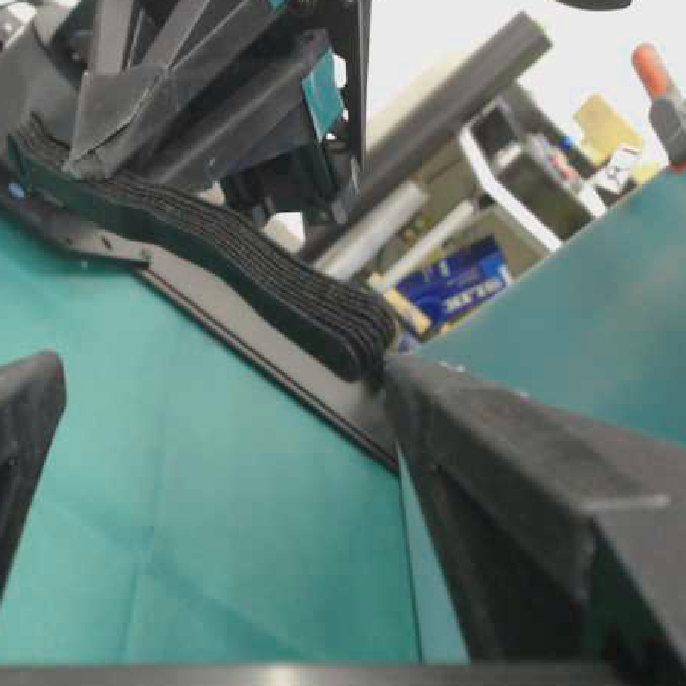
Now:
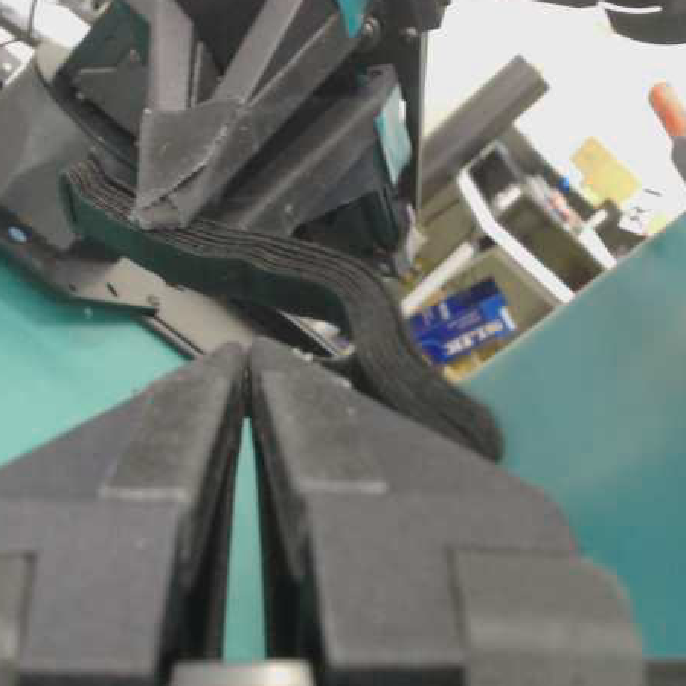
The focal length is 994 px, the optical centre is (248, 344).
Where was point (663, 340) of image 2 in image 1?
[633, 294]
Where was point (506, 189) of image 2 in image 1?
[507, 147]
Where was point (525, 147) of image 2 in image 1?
[527, 104]
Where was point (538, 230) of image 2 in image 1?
[538, 188]
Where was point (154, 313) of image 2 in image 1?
[147, 266]
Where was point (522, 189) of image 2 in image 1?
[522, 147]
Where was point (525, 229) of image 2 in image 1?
[524, 187]
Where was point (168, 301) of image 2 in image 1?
[161, 254]
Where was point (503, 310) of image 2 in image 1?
[502, 267]
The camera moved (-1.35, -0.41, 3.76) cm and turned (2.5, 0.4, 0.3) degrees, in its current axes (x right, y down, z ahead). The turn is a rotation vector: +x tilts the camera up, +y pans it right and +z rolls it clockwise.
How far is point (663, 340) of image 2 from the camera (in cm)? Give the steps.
In image 1: (633, 294)
Lens distortion: small
With the camera's turn undone = (633, 294) rotated by (-2.5, -0.4, -0.3) degrees = (624, 336)
Parallax in x = 624 - 663 = -39 px
Pixels from centre = 624 - 248 = 376 px
Depth = (focal length * move right - pixels from centre * move ahead) / parallax = (994 * (-1.35) - 376 * 3.76) / (-39) = (-1341.9 - 1413.76) / (-39) = -2755.66 / (-39) = 70.7 cm
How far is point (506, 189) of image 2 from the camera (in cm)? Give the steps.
In image 1: (507, 147)
Lens distortion: small
With the camera's turn undone = (507, 147) rotated by (-2.5, -0.4, -0.3) degrees = (497, 191)
Parallax in x = 497 - 506 = -9 px, too small to triangulate
Estimated depth: about 237.2 cm
